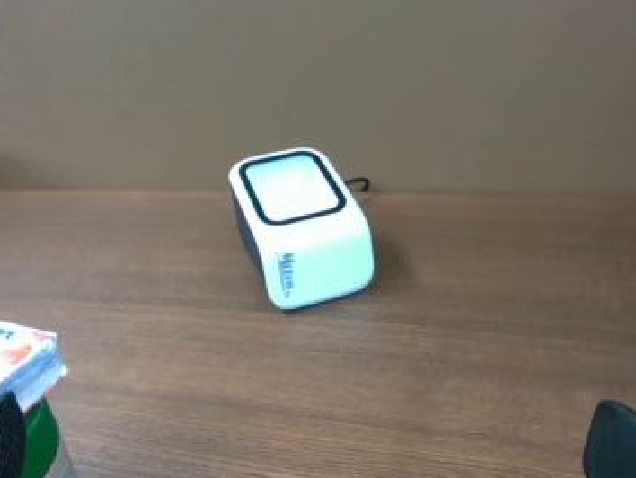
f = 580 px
Distance the end effector must still advance to come level with the white barcode scanner?
Options: 581 millimeters | 325 millimeters | 182 millimeters
325 millimeters

